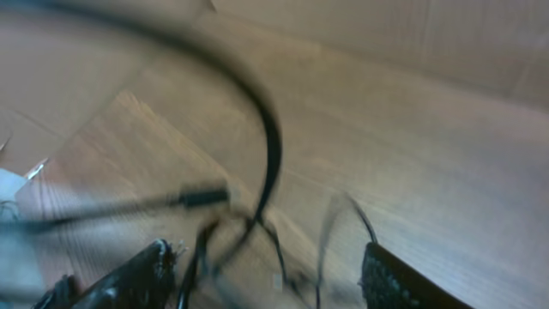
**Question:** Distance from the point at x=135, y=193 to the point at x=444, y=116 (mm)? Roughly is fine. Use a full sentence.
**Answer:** Measured in 3D, the distance from the point at x=444, y=116 to the point at x=135, y=193 is 642mm.

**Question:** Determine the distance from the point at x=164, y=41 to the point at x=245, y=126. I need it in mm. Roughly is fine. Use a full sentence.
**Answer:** The distance of the point at x=164, y=41 from the point at x=245, y=126 is about 530mm.

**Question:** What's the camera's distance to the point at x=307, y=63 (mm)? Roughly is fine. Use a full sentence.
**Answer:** The depth of the point at x=307, y=63 is 648mm.

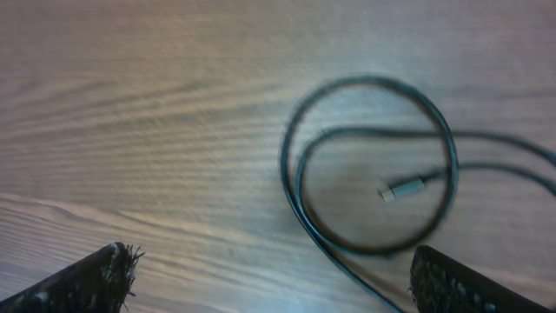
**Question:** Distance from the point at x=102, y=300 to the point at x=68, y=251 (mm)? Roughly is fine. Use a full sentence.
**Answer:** Measured in 3D, the distance from the point at x=68, y=251 to the point at x=102, y=300 is 258mm.

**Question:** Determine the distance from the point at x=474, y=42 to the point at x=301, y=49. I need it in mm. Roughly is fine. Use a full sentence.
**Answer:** The distance of the point at x=474, y=42 from the point at x=301, y=49 is about 119mm.

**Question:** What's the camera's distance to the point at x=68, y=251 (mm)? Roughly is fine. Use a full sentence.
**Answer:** The depth of the point at x=68, y=251 is 275mm.

